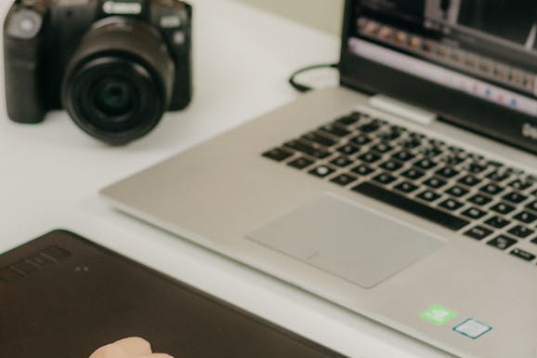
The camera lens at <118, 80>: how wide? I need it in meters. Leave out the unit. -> 0.076
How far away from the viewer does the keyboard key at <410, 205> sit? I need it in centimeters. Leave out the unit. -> 144.8
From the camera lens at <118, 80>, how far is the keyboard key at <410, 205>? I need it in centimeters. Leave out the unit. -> 23.2
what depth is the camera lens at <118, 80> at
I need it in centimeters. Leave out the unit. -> 151.3
